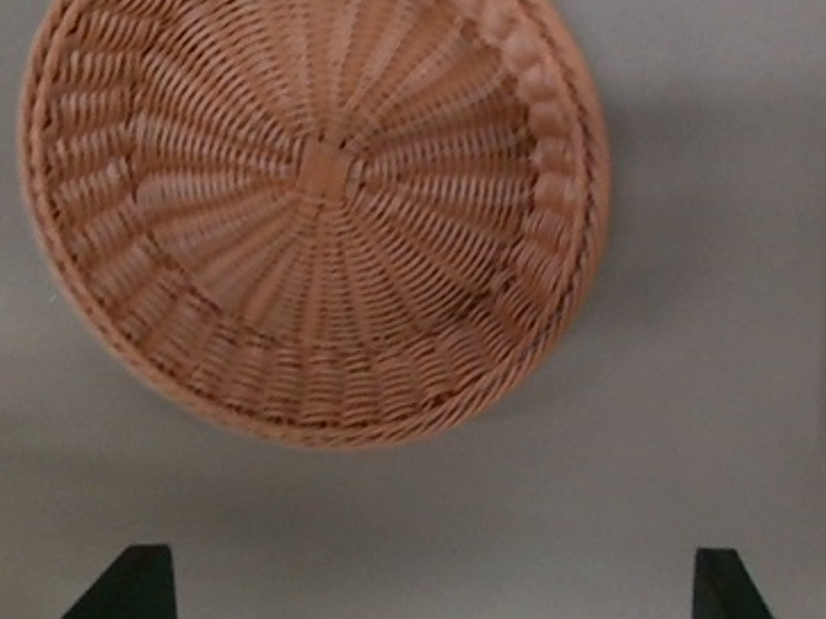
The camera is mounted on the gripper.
Report fingertip-to-basket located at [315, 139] range. Reply in plain English. -> About 13.7 inches straight-line.
